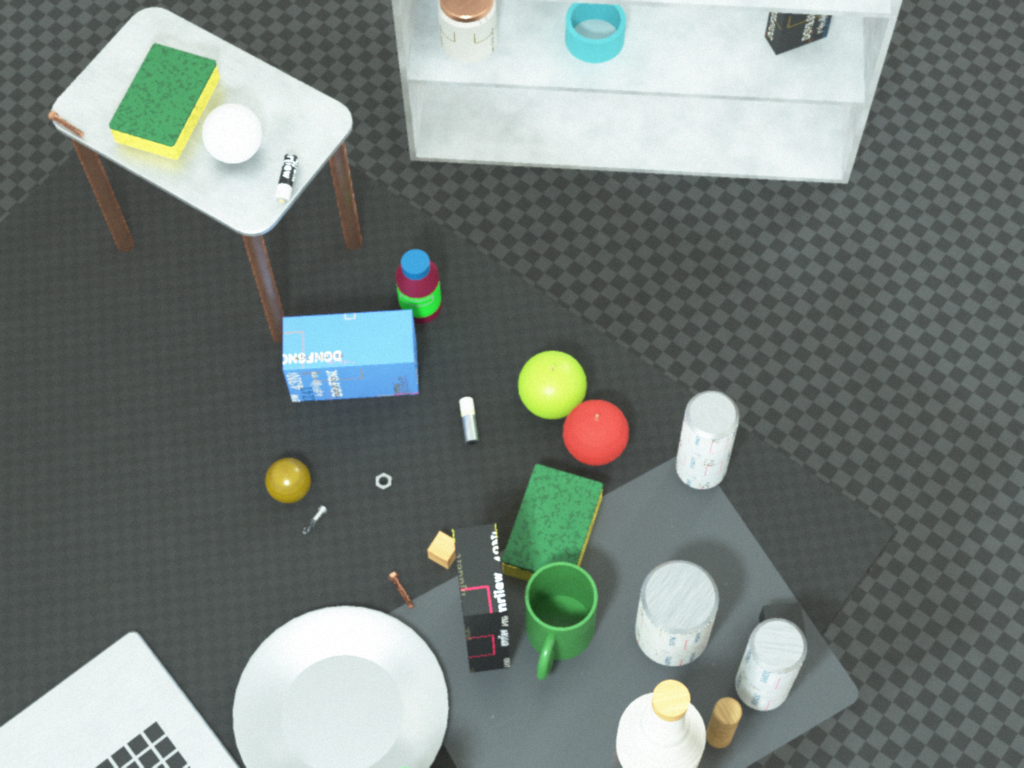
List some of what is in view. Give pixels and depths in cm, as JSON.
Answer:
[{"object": "cylinder", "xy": [723, 722], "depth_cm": 159.2}, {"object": "battery", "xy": [469, 421], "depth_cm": 181.4}]

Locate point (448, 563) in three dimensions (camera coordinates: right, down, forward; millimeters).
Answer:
(-65, 183, 1745)

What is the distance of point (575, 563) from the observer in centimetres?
171.7

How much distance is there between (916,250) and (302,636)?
1.401 meters

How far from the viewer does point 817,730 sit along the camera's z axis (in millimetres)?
2386

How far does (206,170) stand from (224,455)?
12.43 inches

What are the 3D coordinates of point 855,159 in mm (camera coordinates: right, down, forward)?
(561, -367, 2801)

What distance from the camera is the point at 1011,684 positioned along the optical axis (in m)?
2.411

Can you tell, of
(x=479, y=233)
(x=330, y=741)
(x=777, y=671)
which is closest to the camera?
(x=777, y=671)

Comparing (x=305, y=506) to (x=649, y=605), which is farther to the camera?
(x=305, y=506)

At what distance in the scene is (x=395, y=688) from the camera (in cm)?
169.7

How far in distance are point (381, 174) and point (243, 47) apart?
13.96 inches

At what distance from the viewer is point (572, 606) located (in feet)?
5.684

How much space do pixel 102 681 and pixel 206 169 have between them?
515 mm

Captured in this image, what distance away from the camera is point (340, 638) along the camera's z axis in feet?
5.626

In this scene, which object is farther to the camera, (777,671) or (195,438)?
(195,438)

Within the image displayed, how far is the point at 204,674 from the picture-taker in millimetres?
1710

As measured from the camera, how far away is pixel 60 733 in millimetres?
1674
